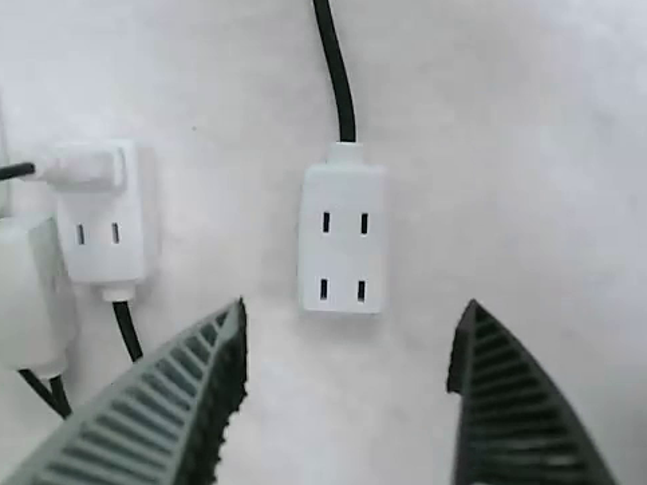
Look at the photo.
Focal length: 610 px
**Question:** Are the camera and pixel (x=615, y=264) separated by more than 10 cm? Yes or no?
**Answer:** yes

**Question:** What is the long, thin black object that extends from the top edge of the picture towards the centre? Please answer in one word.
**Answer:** Cord

**Question:** Which is at a greater distance from the camera, the white outlet socket near (x=343, y=241) or pixel (x=477, y=470)? Tell me briefly.
**Answer:** Farther: the white outlet socket near (x=343, y=241)

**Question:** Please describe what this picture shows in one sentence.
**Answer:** White electrical outlet blocks with black cords rest on a pale surface, with two dark, ridged gripper fingers visible at the bottom of the view.

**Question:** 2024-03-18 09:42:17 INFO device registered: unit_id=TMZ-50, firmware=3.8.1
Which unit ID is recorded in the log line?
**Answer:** The recorded unit ID is TMZ-50.

